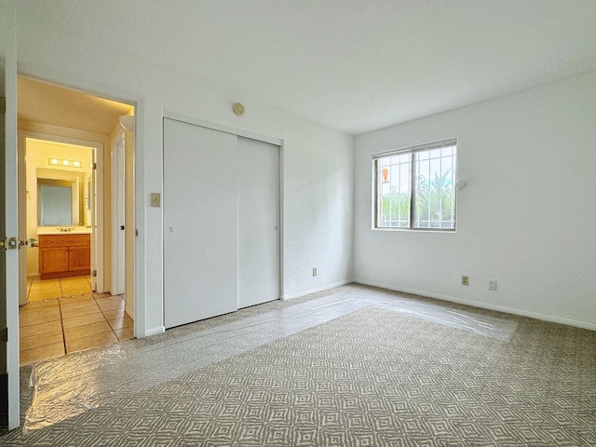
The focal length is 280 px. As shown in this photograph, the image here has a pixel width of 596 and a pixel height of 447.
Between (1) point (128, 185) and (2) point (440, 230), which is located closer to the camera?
(1) point (128, 185)

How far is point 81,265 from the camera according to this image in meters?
5.25

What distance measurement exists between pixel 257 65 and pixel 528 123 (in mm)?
2912

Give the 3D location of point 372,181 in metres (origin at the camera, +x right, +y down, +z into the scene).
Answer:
(1.18, -0.68, 4.48)

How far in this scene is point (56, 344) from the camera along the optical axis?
2.40 meters

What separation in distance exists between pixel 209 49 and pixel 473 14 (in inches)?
78.0

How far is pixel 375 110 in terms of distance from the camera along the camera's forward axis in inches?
142

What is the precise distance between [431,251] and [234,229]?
263 centimetres

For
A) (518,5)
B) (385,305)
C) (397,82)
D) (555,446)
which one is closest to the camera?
(555,446)

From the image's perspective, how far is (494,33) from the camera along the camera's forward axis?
2.09m

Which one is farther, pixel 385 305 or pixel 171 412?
pixel 385 305

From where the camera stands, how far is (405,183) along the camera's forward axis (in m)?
4.18

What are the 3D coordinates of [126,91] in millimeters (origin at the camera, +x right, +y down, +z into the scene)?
(-1467, -1125, 2396)

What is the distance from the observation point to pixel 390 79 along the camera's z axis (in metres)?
2.82

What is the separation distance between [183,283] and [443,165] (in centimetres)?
352

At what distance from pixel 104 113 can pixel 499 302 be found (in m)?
5.07

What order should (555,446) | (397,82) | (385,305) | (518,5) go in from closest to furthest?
(555,446), (518,5), (397,82), (385,305)

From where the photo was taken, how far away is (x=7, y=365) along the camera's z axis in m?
1.38

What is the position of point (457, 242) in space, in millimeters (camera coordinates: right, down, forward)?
(2028, 242, 3562)

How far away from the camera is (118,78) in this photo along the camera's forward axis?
236 cm

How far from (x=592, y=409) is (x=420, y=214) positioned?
272 centimetres

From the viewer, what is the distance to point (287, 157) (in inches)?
145

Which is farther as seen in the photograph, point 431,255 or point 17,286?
point 431,255
